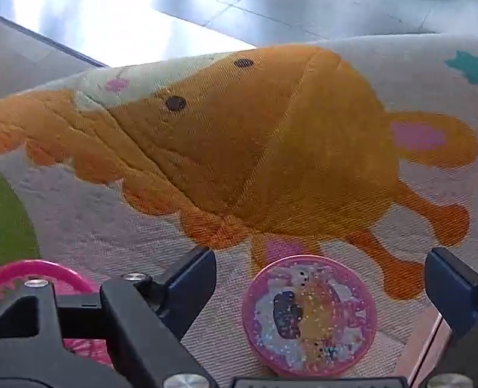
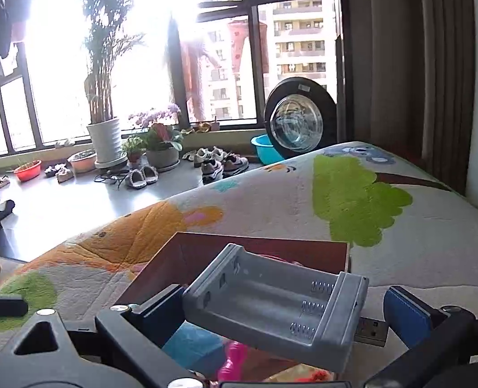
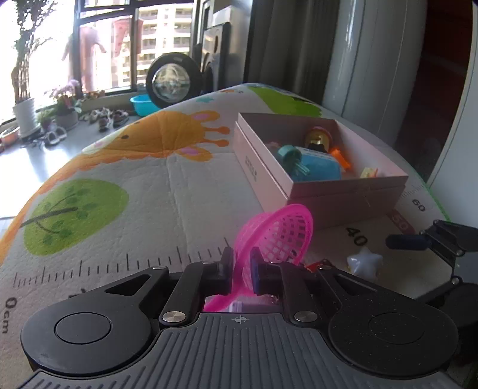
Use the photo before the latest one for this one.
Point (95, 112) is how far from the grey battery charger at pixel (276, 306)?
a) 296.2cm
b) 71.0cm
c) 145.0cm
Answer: a) 296.2cm
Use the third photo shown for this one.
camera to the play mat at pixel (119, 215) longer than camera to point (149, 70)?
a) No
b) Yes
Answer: a) No
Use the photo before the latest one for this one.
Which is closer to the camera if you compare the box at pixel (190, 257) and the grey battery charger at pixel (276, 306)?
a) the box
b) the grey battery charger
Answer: b) the grey battery charger
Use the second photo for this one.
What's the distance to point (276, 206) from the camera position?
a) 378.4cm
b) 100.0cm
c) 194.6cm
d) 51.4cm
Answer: d) 51.4cm
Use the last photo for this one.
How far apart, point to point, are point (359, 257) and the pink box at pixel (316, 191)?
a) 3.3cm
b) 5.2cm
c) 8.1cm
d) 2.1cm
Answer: c) 8.1cm
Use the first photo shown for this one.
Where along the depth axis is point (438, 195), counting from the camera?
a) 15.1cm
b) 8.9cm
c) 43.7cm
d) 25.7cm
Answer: d) 25.7cm
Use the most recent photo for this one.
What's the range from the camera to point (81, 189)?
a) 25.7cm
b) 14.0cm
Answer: a) 25.7cm
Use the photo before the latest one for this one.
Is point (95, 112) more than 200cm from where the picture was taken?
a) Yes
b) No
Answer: a) Yes
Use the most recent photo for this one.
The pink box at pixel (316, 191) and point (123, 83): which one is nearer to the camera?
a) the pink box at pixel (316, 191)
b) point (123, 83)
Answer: a) the pink box at pixel (316, 191)
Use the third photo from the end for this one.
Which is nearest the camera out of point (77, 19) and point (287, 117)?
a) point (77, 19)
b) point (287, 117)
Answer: b) point (287, 117)
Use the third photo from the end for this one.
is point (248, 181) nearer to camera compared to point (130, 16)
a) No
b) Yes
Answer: b) Yes
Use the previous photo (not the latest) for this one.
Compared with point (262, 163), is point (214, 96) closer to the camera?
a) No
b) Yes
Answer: a) No
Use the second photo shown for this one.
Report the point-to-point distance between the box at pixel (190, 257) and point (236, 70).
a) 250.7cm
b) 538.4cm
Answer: a) 250.7cm
